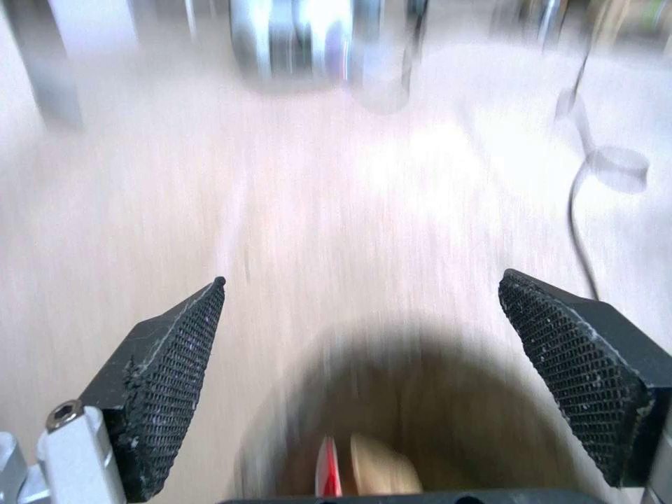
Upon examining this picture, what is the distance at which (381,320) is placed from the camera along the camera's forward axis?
0.464 meters

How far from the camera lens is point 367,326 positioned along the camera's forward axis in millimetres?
461
